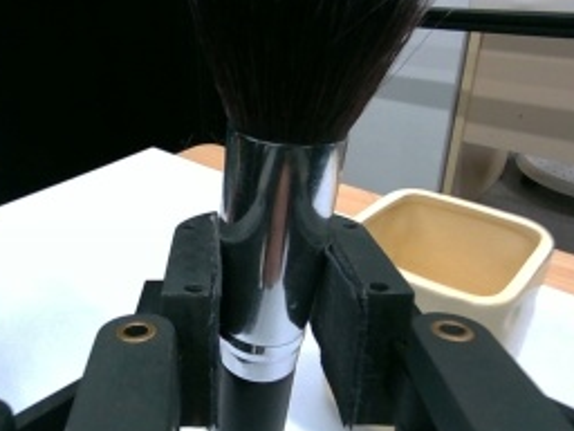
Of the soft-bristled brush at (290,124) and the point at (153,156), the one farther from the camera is the point at (153,156).
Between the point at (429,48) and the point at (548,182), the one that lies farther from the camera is the point at (548,182).
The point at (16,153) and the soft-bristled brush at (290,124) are 145.4 cm apart.
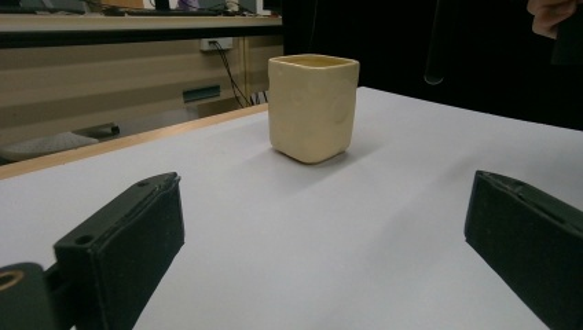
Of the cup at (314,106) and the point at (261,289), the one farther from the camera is the cup at (314,106).
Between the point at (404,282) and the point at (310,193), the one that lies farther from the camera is the point at (310,193).
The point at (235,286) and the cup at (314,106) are 18.9 cm apart.
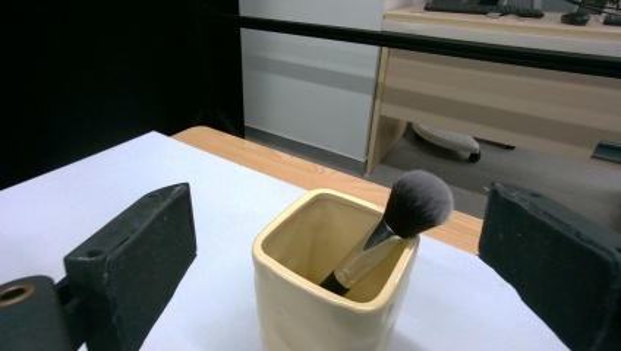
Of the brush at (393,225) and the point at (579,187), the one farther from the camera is the point at (579,187).
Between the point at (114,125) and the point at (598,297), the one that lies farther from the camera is the point at (114,125).
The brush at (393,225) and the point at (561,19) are 133.8 cm apart.
